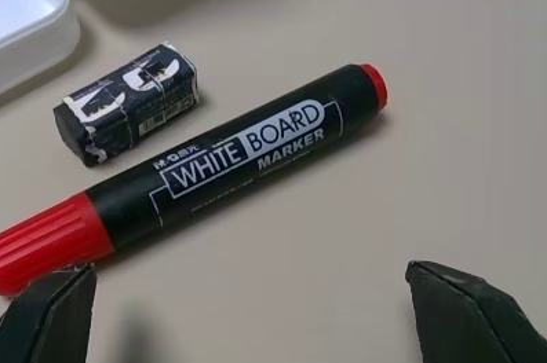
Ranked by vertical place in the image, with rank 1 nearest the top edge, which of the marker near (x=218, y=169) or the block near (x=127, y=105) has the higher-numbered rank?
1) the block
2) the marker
2)

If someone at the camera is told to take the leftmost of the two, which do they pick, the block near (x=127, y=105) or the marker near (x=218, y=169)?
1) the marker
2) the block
2)

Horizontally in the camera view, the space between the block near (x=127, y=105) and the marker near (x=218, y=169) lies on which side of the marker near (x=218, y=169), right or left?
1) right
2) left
2)

